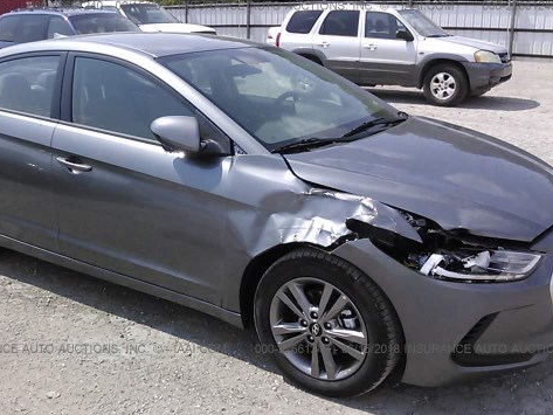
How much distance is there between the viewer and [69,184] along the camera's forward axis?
3.85 m

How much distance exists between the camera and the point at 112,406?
10.3 feet

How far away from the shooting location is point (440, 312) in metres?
2.88

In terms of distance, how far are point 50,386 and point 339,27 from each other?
35.7 feet

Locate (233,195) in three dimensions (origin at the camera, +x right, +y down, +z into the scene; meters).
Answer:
(-0.21, -0.06, 3.28)

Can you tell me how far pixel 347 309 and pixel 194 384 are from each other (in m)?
0.89

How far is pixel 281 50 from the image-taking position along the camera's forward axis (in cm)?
460

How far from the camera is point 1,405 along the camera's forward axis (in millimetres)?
3158

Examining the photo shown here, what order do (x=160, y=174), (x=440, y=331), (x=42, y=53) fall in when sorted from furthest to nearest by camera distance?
(x=42, y=53), (x=160, y=174), (x=440, y=331)

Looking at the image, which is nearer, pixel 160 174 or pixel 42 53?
pixel 160 174

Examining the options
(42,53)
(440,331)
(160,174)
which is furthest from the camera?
(42,53)

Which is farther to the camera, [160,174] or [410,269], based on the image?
[160,174]

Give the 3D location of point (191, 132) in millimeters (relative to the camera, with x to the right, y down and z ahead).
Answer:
(-430, -377, 3337)

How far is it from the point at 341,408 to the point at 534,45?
63.0 ft

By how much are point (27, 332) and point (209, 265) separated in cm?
127

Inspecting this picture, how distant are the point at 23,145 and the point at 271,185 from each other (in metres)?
1.78

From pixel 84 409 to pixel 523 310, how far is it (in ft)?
6.72

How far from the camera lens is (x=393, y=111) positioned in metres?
4.33

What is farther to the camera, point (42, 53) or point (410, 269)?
point (42, 53)

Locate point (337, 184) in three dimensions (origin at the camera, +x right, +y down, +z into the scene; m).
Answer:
(0.28, -0.11, 3.12)

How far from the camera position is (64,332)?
3.83 meters

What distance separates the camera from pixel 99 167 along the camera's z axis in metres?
3.72

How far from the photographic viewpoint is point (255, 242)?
10.5ft
